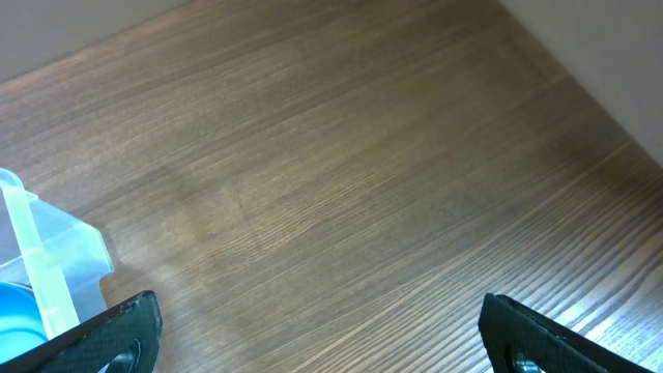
1. How far should you strafe to line up with the container at (56, 263)?
A. right 23 cm B. left 23 cm
B. left 23 cm
2. Given the gripper's current pointing direction, how far ahead of the fingertips is the container at (56, 263)?
A. 38 cm B. 24 cm C. 15 cm D. 60 cm
C. 15 cm
